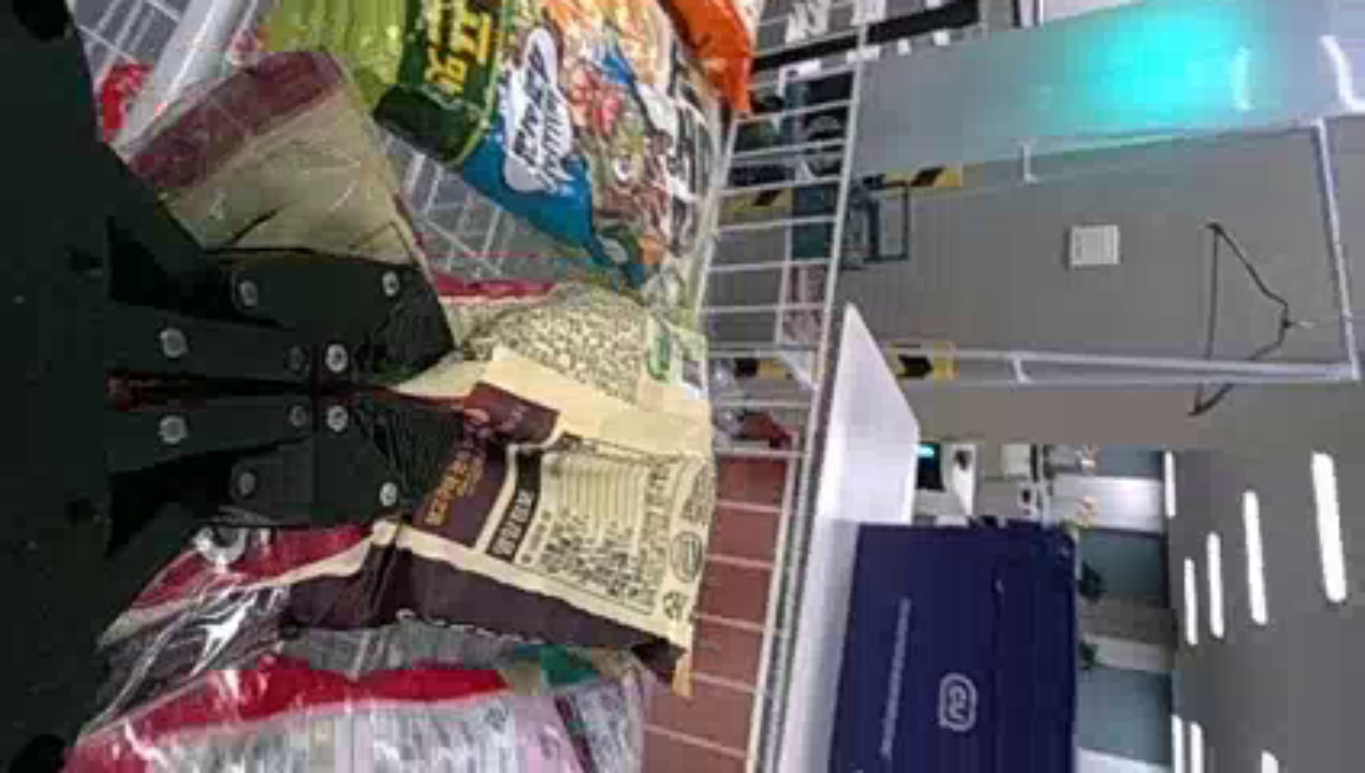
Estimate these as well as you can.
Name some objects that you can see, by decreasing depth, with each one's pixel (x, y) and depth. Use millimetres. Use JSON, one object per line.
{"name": "metal clothes rack", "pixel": [1009, 375], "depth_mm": 1996}
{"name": "dark blue box", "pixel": [960, 655], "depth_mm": 1011}
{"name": "clear plastic bag", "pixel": [603, 719], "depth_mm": 263}
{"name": "clear plastic bag", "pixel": [272, 713], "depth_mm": 171}

